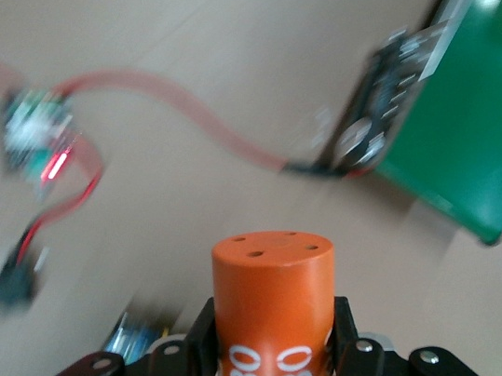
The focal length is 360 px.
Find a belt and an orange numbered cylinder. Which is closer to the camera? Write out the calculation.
Belt: at (484, 110), depth ≈ 30.7 cm
Orange numbered cylinder: at (272, 298), depth ≈ 11.5 cm
Comparison: 11.5 < 30.7
Closer: orange numbered cylinder
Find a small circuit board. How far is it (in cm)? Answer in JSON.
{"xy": [37, 134], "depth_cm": 24.1}
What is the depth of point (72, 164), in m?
0.259
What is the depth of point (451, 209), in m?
0.309
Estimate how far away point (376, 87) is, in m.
0.290
